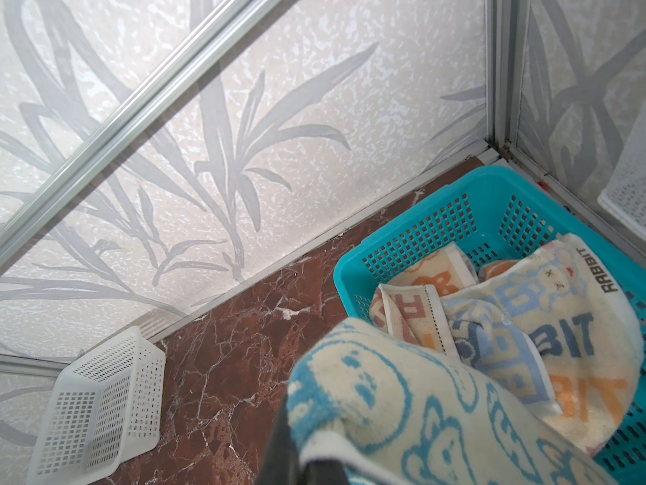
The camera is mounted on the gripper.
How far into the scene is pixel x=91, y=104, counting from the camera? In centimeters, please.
32.1 cm
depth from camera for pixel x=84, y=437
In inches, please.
25.4 in
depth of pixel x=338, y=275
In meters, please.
0.414 m
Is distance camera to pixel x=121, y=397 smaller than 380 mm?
no
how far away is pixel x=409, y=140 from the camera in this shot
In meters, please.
0.510 m
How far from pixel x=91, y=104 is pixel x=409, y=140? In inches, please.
19.1 in
